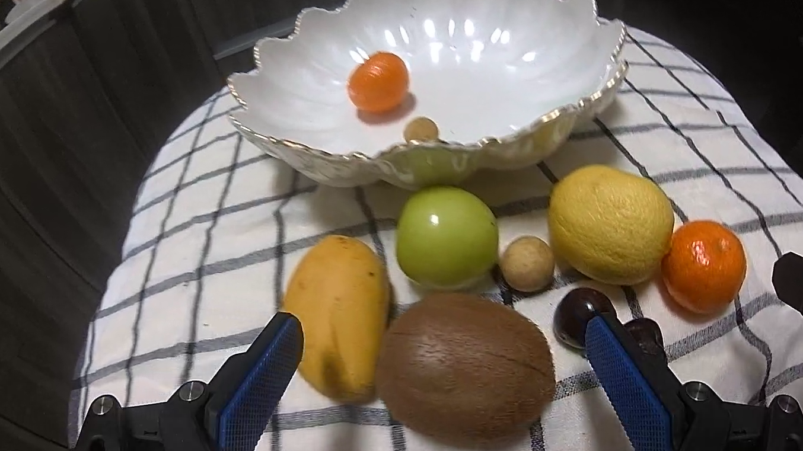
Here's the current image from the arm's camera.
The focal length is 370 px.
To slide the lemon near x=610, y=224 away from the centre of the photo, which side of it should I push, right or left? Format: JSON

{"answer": "left"}

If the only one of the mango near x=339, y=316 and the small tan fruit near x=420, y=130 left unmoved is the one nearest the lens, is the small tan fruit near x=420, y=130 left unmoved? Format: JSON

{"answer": "no"}

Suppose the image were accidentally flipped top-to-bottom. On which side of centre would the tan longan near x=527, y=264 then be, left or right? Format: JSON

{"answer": "right"}

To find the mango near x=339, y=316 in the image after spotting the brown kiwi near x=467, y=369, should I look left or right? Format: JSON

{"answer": "left"}

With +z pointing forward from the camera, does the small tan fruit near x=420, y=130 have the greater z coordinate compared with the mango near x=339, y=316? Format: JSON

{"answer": "yes"}

